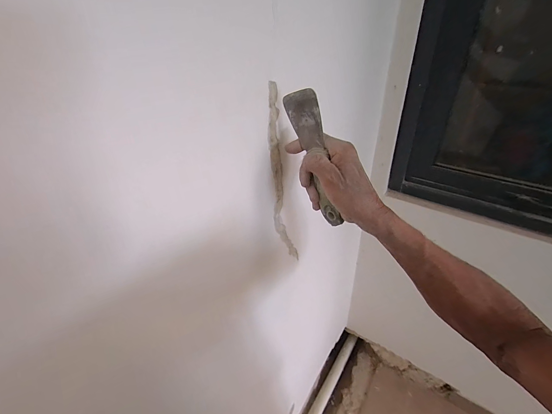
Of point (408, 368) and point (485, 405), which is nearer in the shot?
point (485, 405)

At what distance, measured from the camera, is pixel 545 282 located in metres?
0.723

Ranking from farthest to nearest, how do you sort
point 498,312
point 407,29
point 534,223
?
point 534,223
point 407,29
point 498,312

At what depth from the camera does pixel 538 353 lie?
0.275 metres

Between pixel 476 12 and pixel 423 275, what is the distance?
0.597m

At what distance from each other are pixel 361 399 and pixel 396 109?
119.1 centimetres

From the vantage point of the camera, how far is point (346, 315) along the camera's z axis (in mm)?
1243

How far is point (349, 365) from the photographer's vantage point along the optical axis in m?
1.320

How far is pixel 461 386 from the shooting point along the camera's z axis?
3.497 ft

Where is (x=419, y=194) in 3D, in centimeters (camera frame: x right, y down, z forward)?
(44.1, -3.9, 84.0)

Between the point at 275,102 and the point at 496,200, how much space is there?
0.706 metres

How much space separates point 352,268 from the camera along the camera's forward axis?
1096mm

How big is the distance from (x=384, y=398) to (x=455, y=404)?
0.271 meters

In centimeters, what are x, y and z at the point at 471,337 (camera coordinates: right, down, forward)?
(23.9, 15.9, 34.0)

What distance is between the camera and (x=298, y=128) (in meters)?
0.351

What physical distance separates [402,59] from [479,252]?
571 millimetres

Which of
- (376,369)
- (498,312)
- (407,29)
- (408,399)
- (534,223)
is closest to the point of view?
(498,312)

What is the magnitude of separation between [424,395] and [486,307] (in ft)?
3.816

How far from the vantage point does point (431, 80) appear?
67.2 centimetres

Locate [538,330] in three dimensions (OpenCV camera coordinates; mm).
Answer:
(278, 130, 292)

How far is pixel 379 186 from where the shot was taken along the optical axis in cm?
86.2

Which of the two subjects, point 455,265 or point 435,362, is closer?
point 455,265

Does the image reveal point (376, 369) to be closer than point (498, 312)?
No
